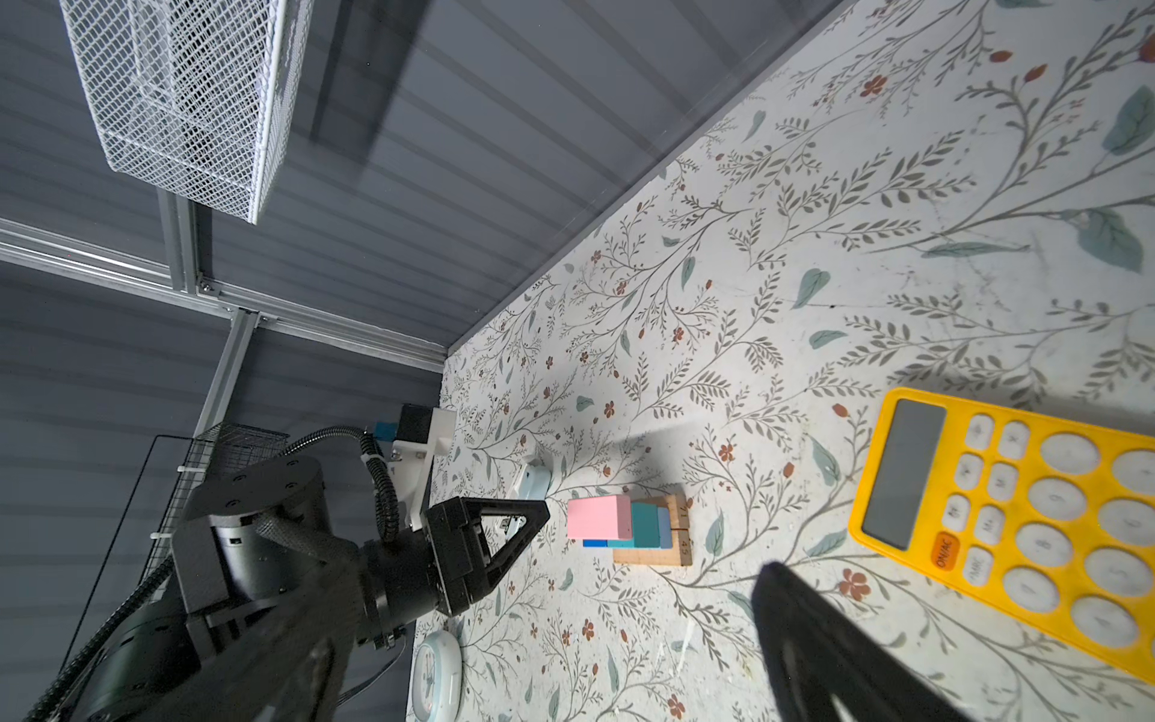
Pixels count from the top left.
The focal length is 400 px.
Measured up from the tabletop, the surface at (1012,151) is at 0.0 cm.
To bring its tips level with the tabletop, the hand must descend 23.7 cm.
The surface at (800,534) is 0.0 cm above the tabletop.
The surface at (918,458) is 1.7 cm above the tabletop.
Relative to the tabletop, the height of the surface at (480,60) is 20.8 cm.
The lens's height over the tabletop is 30.1 cm.
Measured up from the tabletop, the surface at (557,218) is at 2.2 cm.
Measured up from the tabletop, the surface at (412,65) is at 26.0 cm.
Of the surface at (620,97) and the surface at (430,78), the surface at (620,97) is lower.
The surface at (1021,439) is 1.6 cm above the tabletop.
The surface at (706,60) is 3.2 cm above the tabletop.
